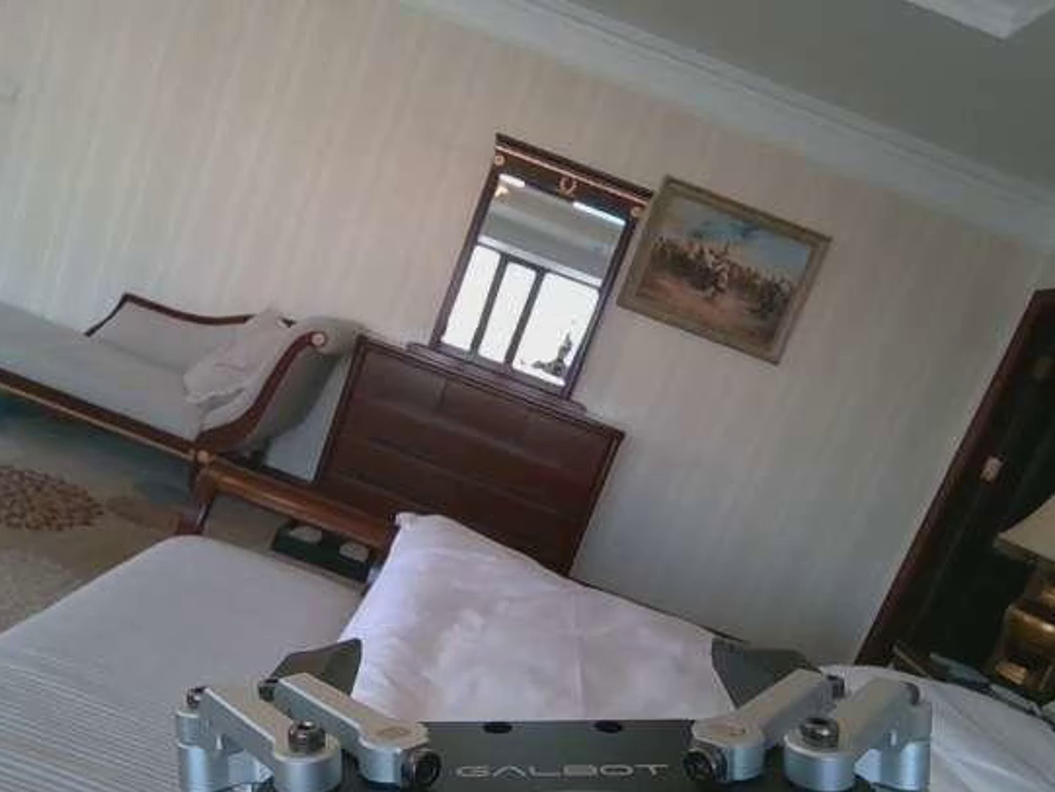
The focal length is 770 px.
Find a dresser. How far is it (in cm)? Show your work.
Location: (429, 437)
Endpoints: (337, 411), (596, 497)
Size in pixels = sqrt((596 - 337)^2 + (497 - 411)^2) = 273 px
Actual size: about 113.1 cm
Depth = focal length * actual size / size in pixels = 770 * 113.1 / 273 = 319.0 cm
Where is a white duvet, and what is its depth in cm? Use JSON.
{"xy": [478, 634], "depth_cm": 121.9}
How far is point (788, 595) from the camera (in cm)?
373.6
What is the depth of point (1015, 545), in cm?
239.9
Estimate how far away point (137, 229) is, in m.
3.54
